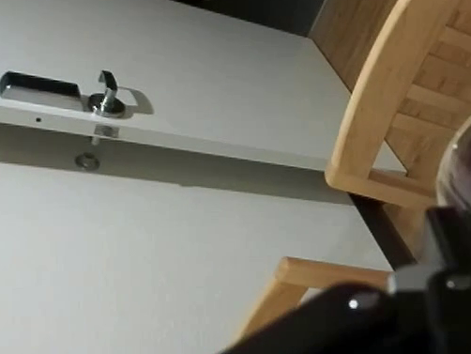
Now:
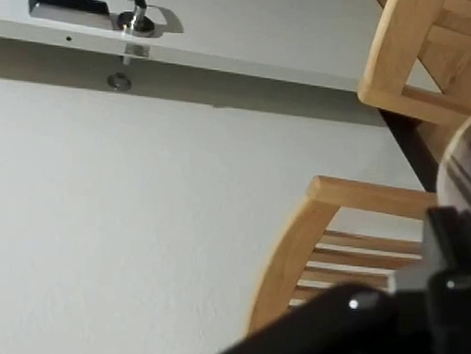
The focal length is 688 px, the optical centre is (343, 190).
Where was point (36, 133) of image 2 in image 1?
[0, 214]
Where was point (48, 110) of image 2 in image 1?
[14, 190]
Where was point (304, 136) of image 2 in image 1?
[272, 215]
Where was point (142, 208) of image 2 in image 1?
[107, 290]
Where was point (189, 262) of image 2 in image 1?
[154, 344]
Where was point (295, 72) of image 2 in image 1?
[263, 153]
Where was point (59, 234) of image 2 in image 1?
[21, 317]
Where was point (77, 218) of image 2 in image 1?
[40, 300]
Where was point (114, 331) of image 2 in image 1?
out of view
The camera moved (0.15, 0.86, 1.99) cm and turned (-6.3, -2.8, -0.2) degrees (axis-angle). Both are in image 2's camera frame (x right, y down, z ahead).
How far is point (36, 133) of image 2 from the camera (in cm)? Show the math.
In image 1: (0, 214)
Lens distortion: small
Corrected for the turn = (0, 214) rotated by (6.3, 2.8, 0.2) degrees = (40, 137)
Disparity in x = 40 - 36 = 4 px, too small to triangulate
Estimated depth ~ 154.4 cm
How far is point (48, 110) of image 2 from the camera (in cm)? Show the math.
In image 1: (14, 190)
Lens distortion: small
Corrected for the turn = (14, 190) rotated by (6.3, 2.8, 0.2) degrees = (53, 114)
Disparity in x = 53 - 48 = 5 px, too small to triangulate
Estimated depth ~ 161.5 cm
